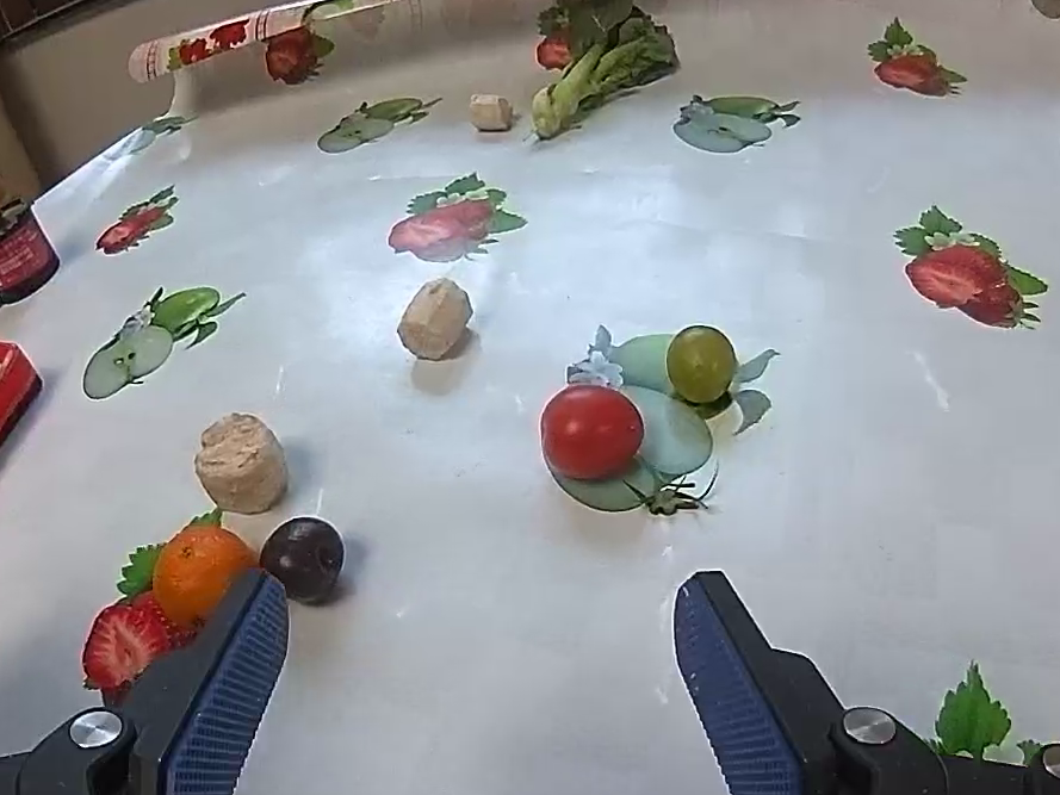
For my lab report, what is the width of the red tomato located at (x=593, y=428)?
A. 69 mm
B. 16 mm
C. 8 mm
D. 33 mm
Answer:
D
